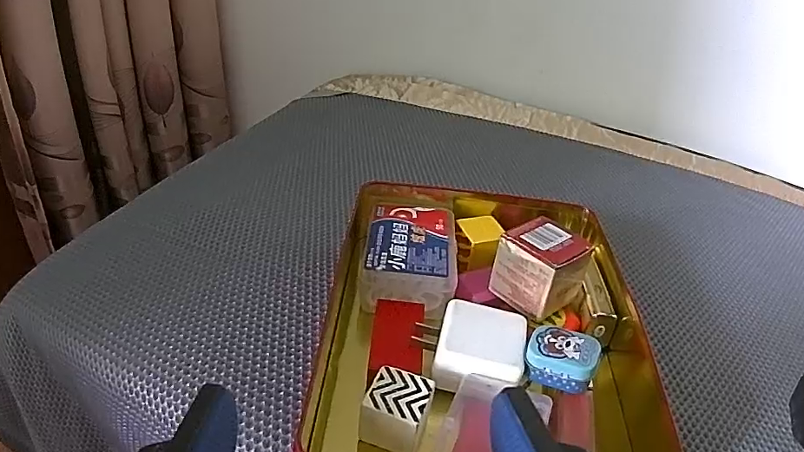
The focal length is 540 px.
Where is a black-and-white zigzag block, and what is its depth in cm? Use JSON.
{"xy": [397, 406], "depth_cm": 25.2}
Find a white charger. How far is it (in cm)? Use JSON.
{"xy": [479, 342], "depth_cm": 28.7}
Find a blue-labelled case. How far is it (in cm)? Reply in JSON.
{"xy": [407, 251], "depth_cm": 35.0}
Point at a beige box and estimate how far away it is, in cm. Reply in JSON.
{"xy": [540, 264], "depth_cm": 30.2}
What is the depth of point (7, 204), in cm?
71.0
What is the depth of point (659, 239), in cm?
47.4
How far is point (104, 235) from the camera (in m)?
0.431
